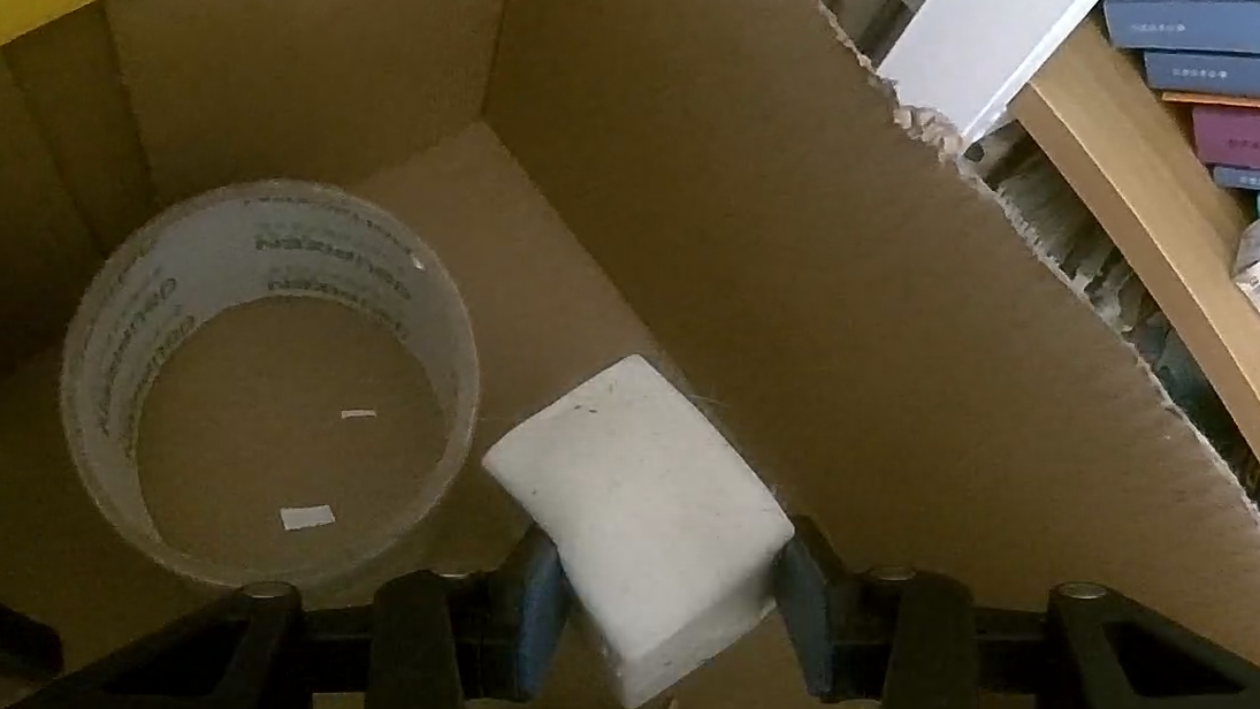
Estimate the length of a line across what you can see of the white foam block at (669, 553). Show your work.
Real span ~ 5.2 cm
Edges: (567, 392), (728, 646)
Span in pixels = sqrt((728 - 567)**2 + (646 - 392)**2) = 301 px
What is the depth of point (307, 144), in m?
0.192
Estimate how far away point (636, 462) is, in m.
0.141
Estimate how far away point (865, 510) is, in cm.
18.5
